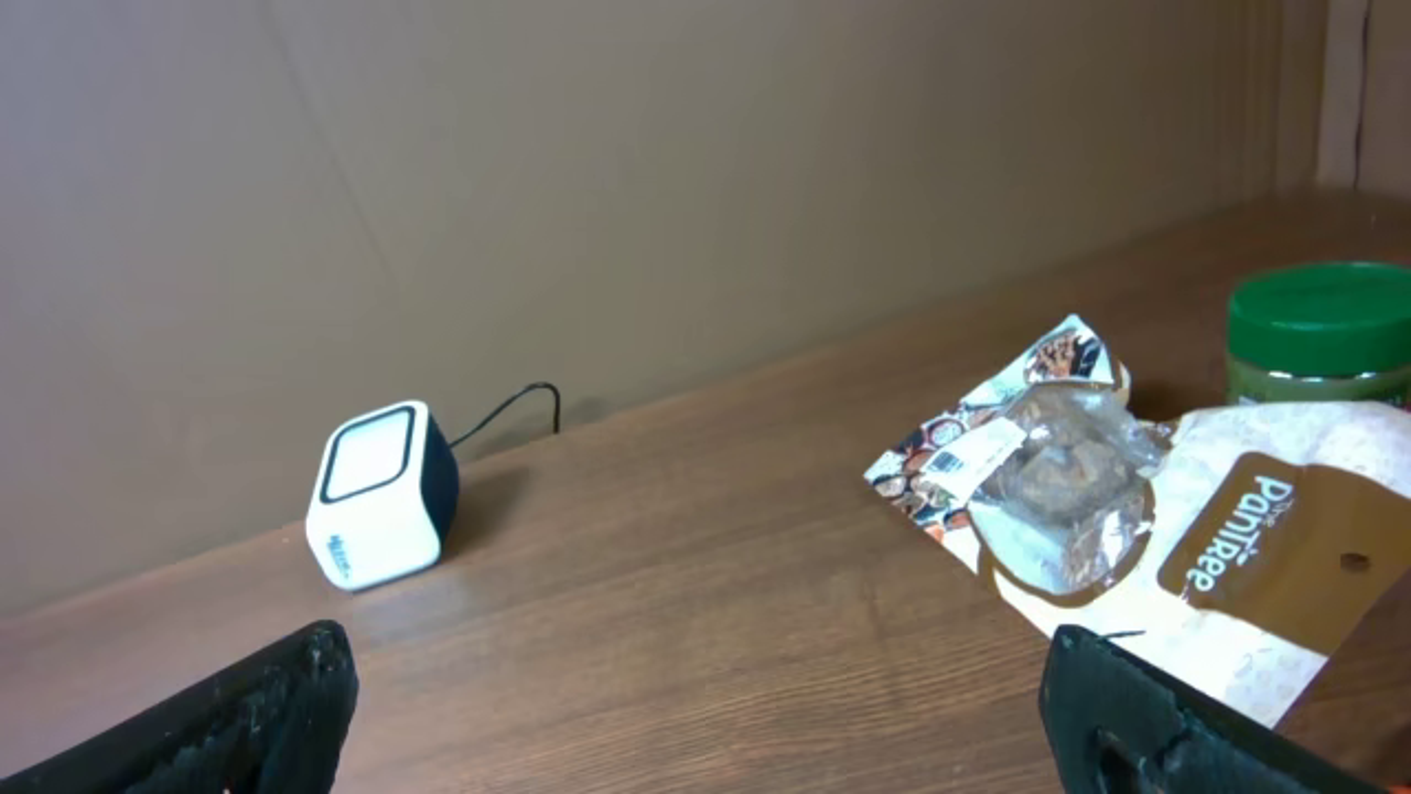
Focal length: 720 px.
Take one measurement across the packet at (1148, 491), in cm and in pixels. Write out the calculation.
Physical span ≈ 20.3 cm
Endpoints: (952, 410), (1384, 589)
Span in pixels = √((1384 - 952)² + (589 - 410)²) = 468 px
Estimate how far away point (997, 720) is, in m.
0.275
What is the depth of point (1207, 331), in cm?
45.7
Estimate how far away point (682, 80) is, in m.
0.557
